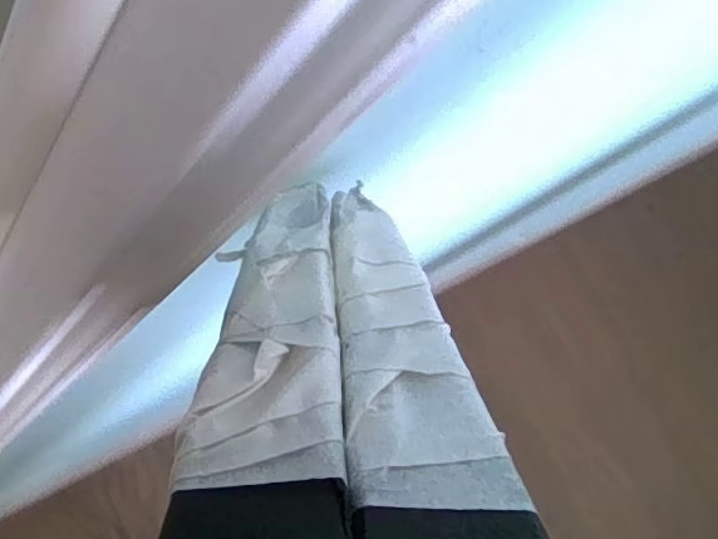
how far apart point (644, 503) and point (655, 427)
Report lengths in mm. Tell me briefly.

Taking depth into account, point (644, 503) and point (655, 427) are 122 millimetres apart.

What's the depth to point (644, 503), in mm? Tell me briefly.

Point (644, 503) has a depth from the camera of 1144 millimetres.

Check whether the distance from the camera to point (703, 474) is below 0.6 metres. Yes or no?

No

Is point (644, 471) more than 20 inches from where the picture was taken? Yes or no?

Yes

